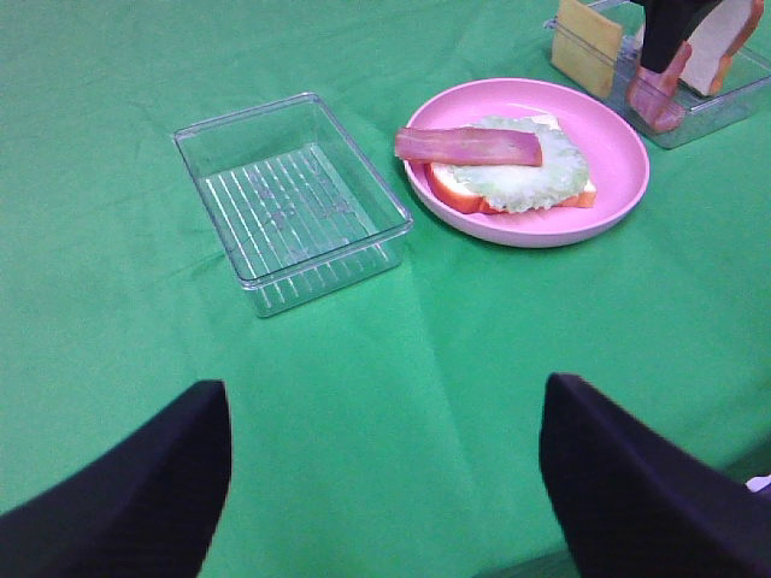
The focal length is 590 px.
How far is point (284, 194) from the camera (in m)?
0.522
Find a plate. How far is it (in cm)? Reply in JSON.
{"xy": [614, 151], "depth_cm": 53.8}
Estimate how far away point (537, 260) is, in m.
0.471
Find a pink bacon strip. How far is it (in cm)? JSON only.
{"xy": [466, 145], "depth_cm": 51.0}
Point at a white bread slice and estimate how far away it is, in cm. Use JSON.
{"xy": [731, 21], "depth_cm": 56.9}
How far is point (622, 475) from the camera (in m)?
0.087
